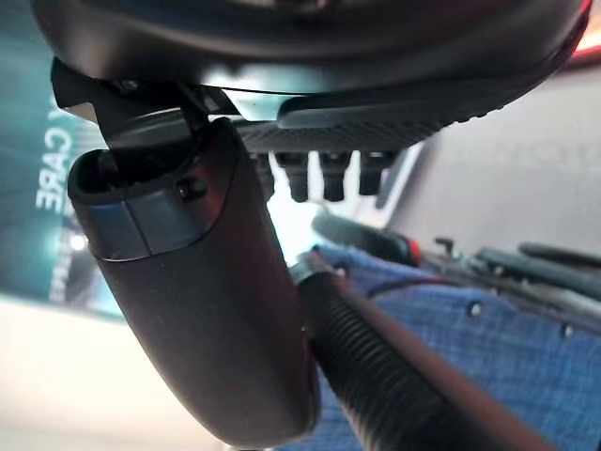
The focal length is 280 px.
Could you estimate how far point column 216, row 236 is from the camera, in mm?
58 millimeters or so.

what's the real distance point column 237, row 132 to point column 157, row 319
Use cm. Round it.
Looks like 5 centimeters.

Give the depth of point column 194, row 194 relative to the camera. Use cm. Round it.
5 centimeters from the camera.

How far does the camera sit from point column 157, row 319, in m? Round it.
0.06 meters.

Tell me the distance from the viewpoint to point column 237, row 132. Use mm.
I'd say 65 millimeters.

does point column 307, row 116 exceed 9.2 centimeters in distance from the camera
no

